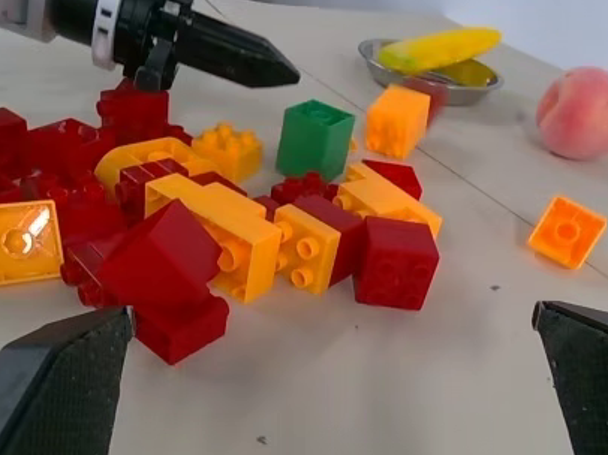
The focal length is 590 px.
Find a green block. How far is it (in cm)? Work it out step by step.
Location: (316, 129)
Endpoints: (282, 135), (349, 146)
Size in the image = √((349 − 282)² + (146 − 135)²) = 68 px
Actual size ≈ 4.0 cm
Distance from the camera = focal length × actual size ÷ size in the image = 590 × 4.0 ÷ 68 = 34.7 cm
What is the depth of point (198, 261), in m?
0.222
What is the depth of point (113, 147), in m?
0.317
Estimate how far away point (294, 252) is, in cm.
26.8
